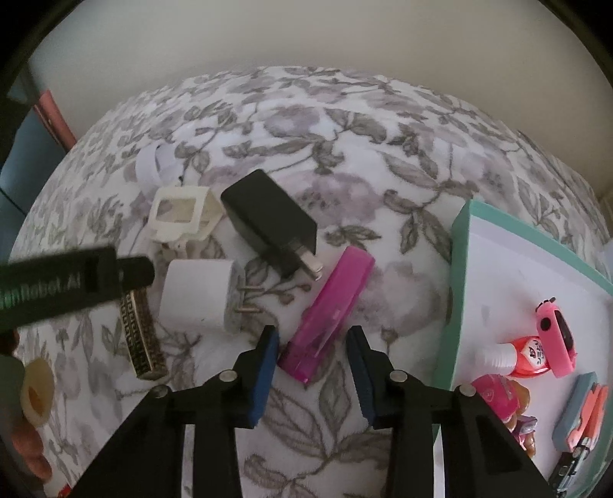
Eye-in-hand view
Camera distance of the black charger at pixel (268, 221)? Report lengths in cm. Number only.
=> 11.3
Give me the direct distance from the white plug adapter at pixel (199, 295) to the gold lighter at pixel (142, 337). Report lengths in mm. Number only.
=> 51
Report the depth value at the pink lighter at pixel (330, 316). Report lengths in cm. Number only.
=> 12.1
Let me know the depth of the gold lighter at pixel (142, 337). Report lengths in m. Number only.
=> 0.110
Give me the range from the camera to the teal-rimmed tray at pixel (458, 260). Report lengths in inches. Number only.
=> 4.7
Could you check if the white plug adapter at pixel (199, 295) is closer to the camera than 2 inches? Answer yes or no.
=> No.
